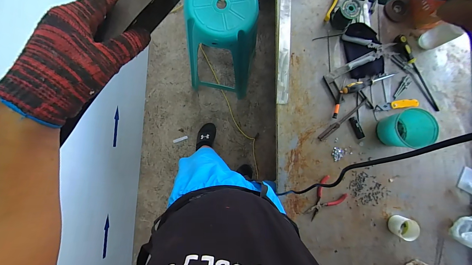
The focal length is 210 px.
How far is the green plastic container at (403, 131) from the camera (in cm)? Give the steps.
Edge pixels: (375, 129), (439, 129)
Physical size across the line of sight ~ 20.3 cm
Apparent size = 439 - 375 = 64 px
Distance from the camera = focal length * physical size / apparent size = 210 * 20.3 / 64 = 66.6 cm
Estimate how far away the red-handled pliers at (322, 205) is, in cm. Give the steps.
Edge pixels: (328, 175), (311, 220)
Physical size across the line of sight ~ 16.2 cm
Apparent size = sqrt((328 - 311)**2 + (220 - 175)**2) = 48 px
Distance from the camera = focal length * physical size / apparent size = 210 * 16.2 / 48 = 70.9 cm
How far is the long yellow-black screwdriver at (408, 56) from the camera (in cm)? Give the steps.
Edge pixels: (400, 34), (436, 111)
Physical size across the line of sight ~ 30.1 cm
Apparent size = sqrt((436 - 400)**2 + (111 - 34)**2) = 85 px
Distance from the camera = focal length * physical size / apparent size = 210 * 30.1 / 85 = 74.4 cm
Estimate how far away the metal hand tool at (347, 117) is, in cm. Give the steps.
Edge pixels: (318, 139), (367, 100)
Physical size across the line of sight ~ 21.7 cm
Apparent size = sqrt((367 - 318)**2 + (139 - 100)**2) = 63 px
Distance from the camera = focal length * physical size / apparent size = 210 * 21.7 / 63 = 72.3 cm
